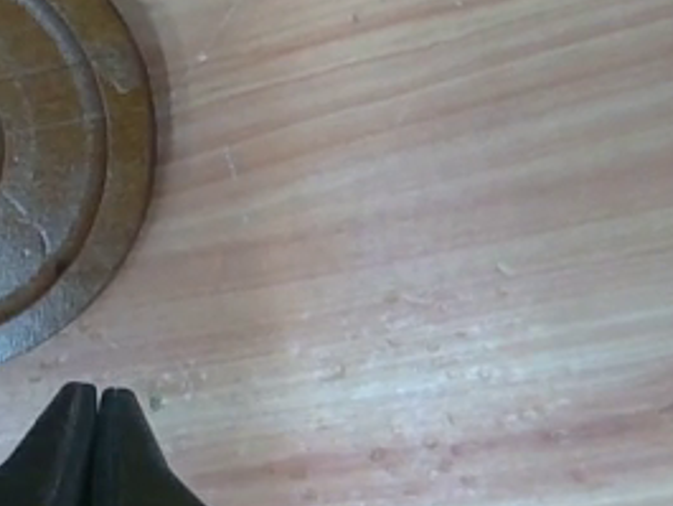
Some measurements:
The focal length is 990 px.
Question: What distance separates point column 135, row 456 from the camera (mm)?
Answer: 109

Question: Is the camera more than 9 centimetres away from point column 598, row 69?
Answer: Yes.

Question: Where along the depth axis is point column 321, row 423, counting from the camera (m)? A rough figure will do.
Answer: 0.24

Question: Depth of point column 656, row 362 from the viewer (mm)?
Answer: 238

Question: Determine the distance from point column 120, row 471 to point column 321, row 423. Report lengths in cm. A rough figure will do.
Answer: 13

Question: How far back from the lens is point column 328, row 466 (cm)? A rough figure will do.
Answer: 24

